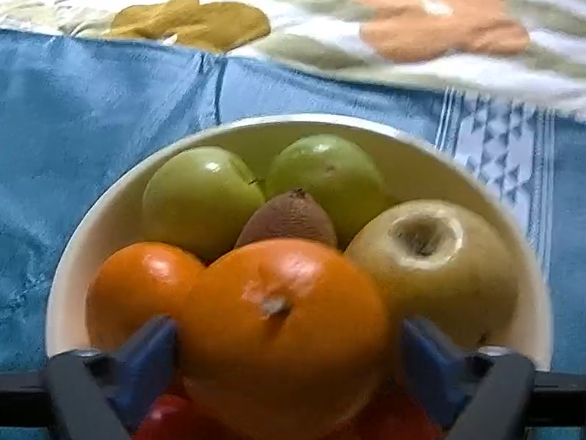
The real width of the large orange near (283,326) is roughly 0.05 meters.
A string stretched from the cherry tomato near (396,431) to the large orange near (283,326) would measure 0.07 meters.
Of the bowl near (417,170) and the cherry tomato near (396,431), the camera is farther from the bowl.
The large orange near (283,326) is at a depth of 0.12 meters.
